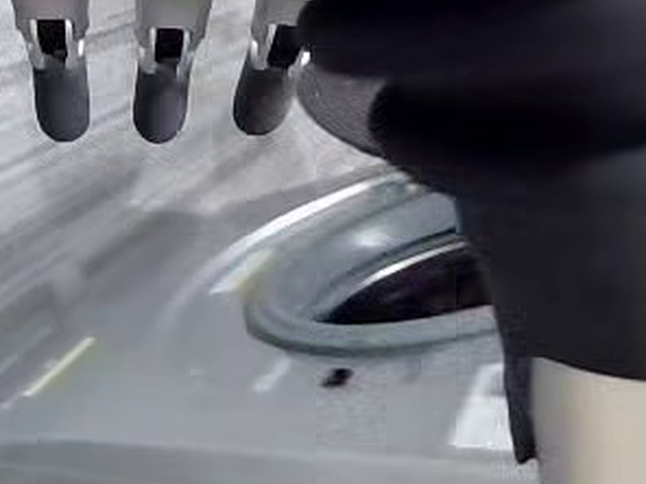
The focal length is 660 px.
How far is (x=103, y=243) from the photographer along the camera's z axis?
0.730 metres

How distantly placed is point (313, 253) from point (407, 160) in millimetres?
534

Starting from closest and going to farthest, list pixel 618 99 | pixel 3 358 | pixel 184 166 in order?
1. pixel 618 99
2. pixel 3 358
3. pixel 184 166

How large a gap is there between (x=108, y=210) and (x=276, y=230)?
22.0cm

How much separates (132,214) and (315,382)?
47.2 centimetres

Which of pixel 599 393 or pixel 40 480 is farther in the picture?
pixel 40 480

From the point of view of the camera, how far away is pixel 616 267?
2.34 inches

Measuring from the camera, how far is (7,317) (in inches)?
24.56

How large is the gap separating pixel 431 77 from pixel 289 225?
0.607 meters

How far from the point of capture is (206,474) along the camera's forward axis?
0.358 metres

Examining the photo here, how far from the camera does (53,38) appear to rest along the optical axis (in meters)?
0.154

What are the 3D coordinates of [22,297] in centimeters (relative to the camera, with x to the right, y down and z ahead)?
(-30.9, 5.8, 64.0)

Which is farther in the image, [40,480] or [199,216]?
[199,216]

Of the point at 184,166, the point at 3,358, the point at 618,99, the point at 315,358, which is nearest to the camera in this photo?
the point at 618,99

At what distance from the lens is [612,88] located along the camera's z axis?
0.053 metres

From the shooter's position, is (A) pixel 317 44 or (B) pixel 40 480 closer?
(A) pixel 317 44

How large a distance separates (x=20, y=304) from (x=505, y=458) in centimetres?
52.4

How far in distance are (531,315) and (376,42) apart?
0.030 m

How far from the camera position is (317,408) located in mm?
345

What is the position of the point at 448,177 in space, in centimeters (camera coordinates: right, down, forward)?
(1.1, -0.6, 6.4)

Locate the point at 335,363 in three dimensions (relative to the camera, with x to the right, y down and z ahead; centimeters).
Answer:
(0.5, 6.7, 38.0)

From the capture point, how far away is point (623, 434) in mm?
69

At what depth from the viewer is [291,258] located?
0.599 metres
